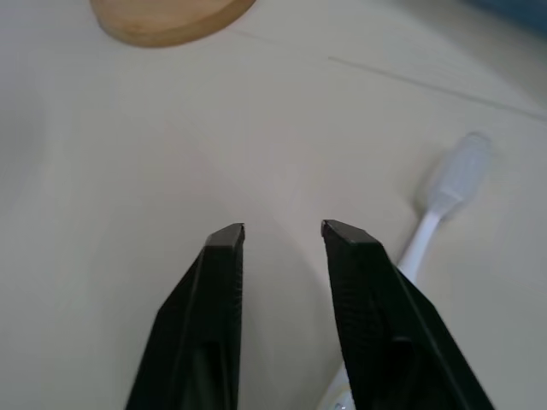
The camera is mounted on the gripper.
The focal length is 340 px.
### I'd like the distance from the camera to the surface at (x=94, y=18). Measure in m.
About 0.262 meters.

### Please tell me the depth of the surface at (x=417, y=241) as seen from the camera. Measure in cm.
It's 13.4 centimeters away.

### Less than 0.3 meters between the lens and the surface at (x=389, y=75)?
yes

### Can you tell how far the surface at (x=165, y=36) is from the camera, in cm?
Approximately 22.6 centimeters.

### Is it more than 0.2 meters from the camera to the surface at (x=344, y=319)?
no

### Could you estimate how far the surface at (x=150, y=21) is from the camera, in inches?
Around 8.8 inches.

